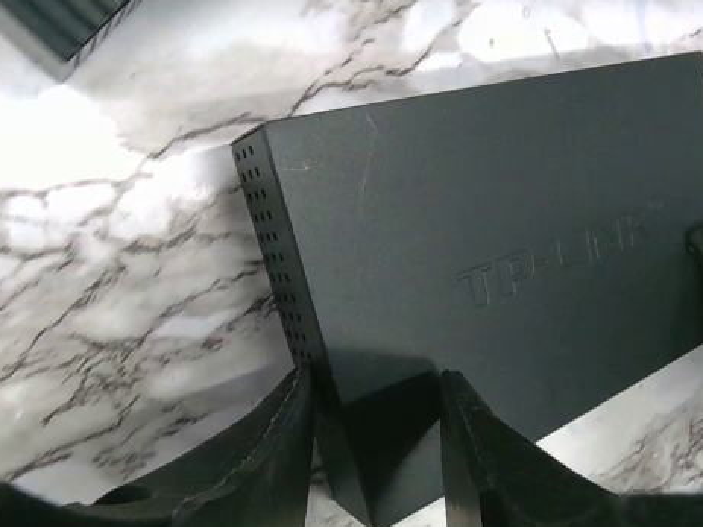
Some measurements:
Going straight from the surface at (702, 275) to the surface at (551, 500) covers 16.7 centimetres.
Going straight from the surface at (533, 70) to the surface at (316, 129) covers 10.0 centimetres.
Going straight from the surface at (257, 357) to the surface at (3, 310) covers 5.6 centimetres.
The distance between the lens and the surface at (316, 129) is 12.8 centimetres.
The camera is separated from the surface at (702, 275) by 19.9 centimetres.
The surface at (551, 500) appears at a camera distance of 6.7 centimetres.
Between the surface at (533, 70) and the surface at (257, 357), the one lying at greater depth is the surface at (533, 70).
